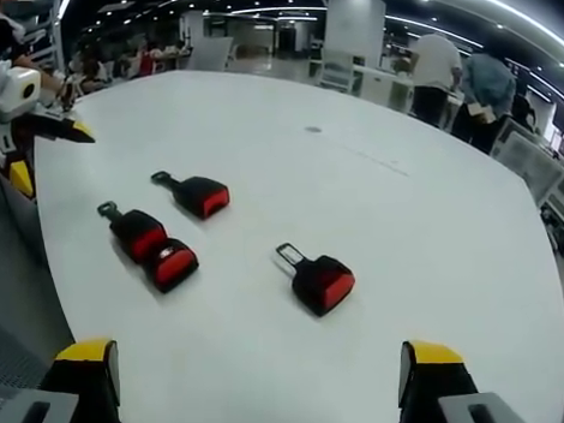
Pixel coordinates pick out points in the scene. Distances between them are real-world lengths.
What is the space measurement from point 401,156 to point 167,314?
691 millimetres

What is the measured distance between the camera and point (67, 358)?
6.0 cm

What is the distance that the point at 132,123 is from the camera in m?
0.689

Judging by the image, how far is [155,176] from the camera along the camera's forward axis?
418 mm

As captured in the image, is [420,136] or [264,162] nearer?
[264,162]

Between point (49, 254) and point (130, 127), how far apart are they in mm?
535

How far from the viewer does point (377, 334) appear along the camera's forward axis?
0.762ft

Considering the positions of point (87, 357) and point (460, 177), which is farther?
point (460, 177)

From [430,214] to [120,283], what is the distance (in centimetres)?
52.2

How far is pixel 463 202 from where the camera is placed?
1.706 ft

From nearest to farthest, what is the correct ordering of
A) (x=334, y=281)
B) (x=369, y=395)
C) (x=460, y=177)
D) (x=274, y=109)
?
1. (x=369, y=395)
2. (x=334, y=281)
3. (x=460, y=177)
4. (x=274, y=109)

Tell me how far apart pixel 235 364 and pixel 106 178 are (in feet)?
1.433

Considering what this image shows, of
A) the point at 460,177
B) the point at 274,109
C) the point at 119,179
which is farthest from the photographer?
the point at 274,109

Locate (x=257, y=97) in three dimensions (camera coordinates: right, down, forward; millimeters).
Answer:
(-87, -460, 955)

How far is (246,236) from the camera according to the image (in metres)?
0.329

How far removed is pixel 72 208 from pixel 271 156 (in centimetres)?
41.0

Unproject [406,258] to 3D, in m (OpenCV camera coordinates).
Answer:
(0.180, 0.063, 0.330)

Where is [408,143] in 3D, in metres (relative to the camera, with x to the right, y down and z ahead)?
(0.446, -0.244, 0.795)

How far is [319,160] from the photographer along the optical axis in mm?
552

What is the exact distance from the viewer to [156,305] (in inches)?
8.95

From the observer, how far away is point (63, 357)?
6.0 centimetres

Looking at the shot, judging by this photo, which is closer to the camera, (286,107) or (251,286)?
(251,286)

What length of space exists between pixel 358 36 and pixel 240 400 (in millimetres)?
5014
